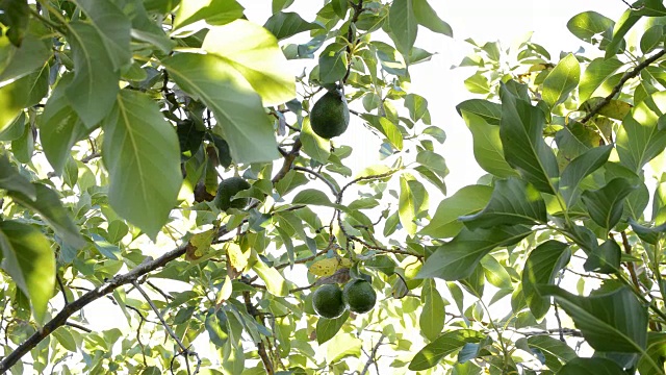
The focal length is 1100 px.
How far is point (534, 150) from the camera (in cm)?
145.1
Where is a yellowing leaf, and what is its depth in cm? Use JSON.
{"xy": [329, 266], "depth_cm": 210.2}
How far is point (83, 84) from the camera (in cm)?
127.5
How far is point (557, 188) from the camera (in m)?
1.469
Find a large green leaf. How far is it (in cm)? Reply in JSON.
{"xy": [141, 161], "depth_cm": 135.0}
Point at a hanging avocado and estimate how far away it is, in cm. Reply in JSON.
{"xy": [330, 115], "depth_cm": 194.8}
